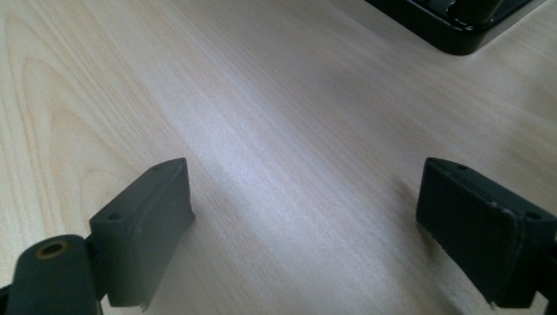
(1) Quick one: how much further out is the surface at (269, 221) than the surface at (172, 180)? Measure in mm.
Solution: Approximately 28 mm.
(2) Quick one: how much further out is the surface at (375, 104) than the surface at (424, 219)? Measure in mm.
Solution: Approximately 32 mm.
(3) Quick one: how much further out is the surface at (91, 150) than the surface at (241, 289)? Measure in mm.
Solution: Approximately 25 mm.
(4) How far apart are the surface at (91, 150) and the surface at (346, 257) in real space, point to point? Measure in mm.
Solution: Approximately 107 mm.
